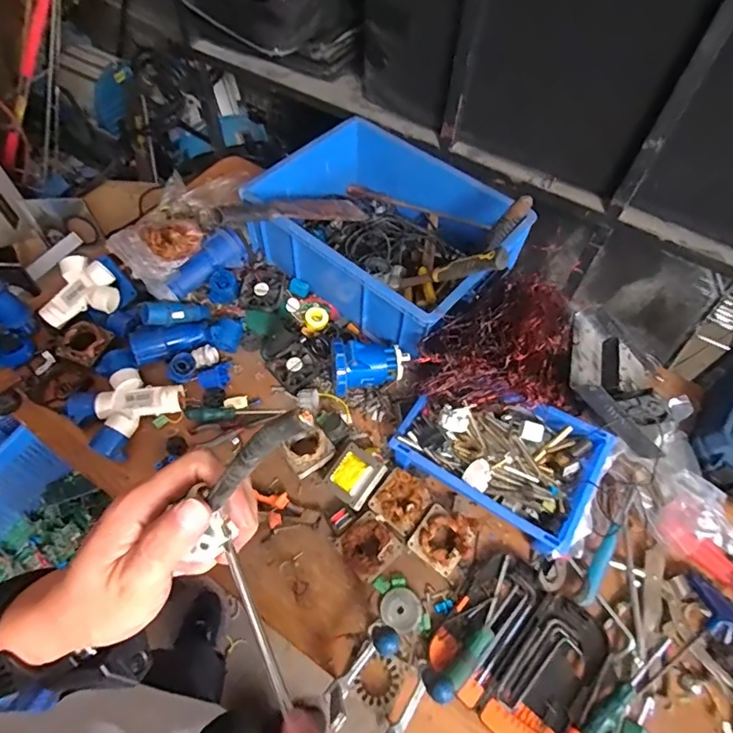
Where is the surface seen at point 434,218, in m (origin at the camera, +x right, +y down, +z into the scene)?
(0.151, -0.329, 1.089)

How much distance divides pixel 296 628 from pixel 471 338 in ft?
1.735

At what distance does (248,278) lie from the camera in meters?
1.024

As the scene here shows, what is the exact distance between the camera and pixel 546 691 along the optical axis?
71.4 centimetres

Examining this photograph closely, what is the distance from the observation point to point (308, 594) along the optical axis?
0.768 m

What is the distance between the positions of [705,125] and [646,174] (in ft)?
0.352

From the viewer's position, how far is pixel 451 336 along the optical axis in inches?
31.82

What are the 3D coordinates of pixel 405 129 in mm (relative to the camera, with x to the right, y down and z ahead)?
(89, -543, 1121)

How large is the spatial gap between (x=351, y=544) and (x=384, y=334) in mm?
403

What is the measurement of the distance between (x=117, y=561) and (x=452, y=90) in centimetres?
101.7

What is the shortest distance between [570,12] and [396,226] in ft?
1.555

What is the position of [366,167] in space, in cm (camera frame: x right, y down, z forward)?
(-0.1, -48.7, 120.1)

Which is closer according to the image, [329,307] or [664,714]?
[664,714]

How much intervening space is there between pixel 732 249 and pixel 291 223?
2.719 ft

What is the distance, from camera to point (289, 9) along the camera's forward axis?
1013mm

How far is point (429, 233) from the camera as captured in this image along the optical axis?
3.507 feet

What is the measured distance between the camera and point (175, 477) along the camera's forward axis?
0.808 feet

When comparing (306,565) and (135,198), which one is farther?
(135,198)

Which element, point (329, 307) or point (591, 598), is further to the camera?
point (329, 307)

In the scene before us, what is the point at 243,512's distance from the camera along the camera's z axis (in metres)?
0.255

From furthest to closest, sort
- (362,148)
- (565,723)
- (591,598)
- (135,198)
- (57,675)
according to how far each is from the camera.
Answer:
(135,198), (362,148), (591,598), (565,723), (57,675)

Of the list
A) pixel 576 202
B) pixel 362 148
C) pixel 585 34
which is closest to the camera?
pixel 585 34

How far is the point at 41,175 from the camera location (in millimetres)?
1683
